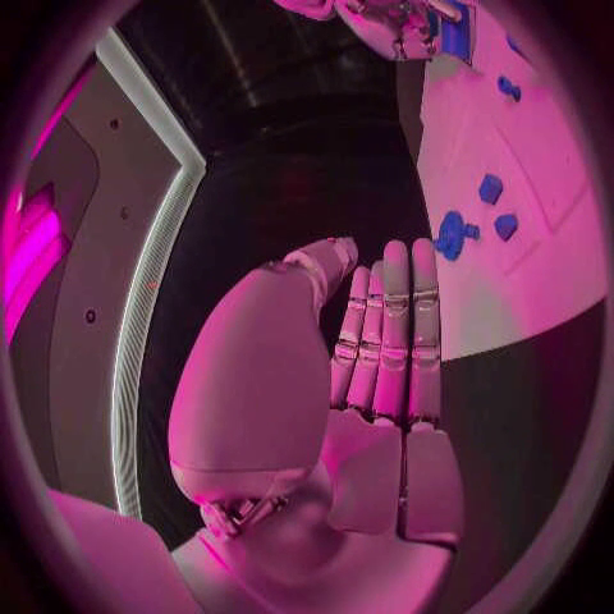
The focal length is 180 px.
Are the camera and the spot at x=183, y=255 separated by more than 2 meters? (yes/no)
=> no
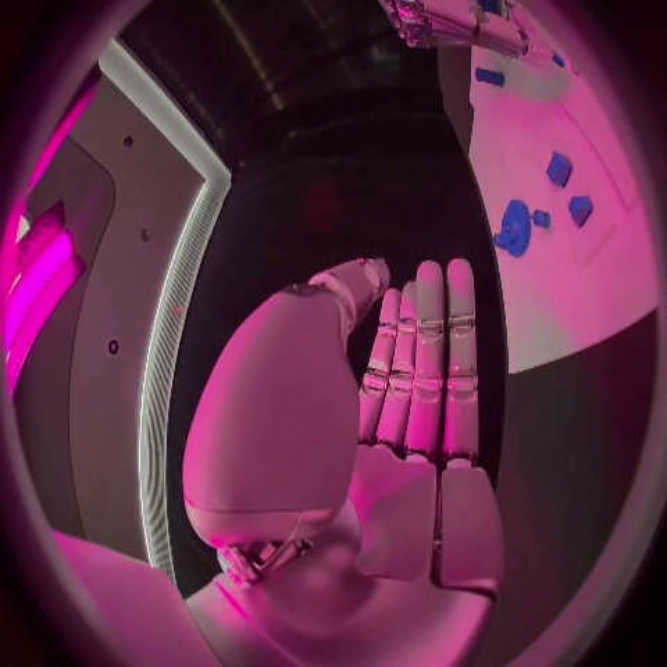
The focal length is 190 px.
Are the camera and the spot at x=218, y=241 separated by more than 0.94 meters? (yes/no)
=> yes
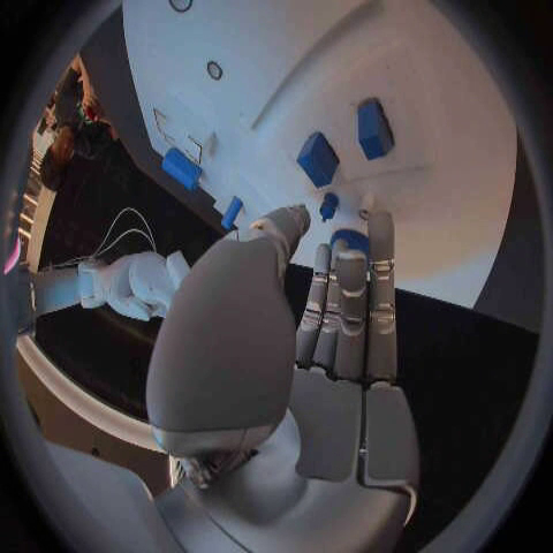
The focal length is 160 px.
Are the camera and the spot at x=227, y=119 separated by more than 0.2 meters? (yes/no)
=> no
